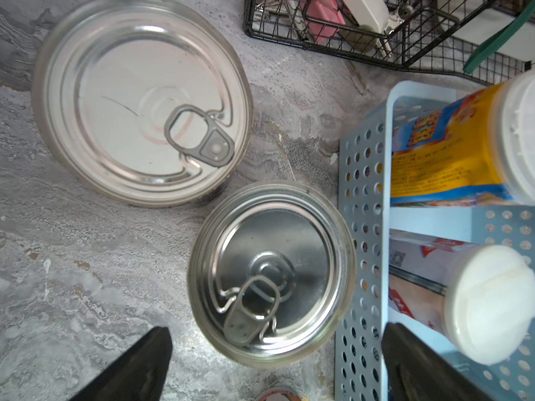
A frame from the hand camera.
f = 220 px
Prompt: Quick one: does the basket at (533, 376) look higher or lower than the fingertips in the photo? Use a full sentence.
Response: In the photo, the basket at (533, 376) appears lower than the fingertips.

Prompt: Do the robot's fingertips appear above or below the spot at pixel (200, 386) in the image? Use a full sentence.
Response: In the image, the robot's fingertips are above the spot at pixel (200, 386).

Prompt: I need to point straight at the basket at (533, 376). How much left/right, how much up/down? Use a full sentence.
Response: Relative to where the gripper currently aims, the basket at (533, 376) lies 10.3 in right and 6.3 in down.

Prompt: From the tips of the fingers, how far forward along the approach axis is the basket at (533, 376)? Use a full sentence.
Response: The forward distance from the fingertips along the approach axis to the basket at (533, 376) is 2.6 in.

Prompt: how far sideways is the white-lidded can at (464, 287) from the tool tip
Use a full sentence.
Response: The lateral shift required before the jaws line up with the white-lidded can at (464, 287) is 4.1 in right.

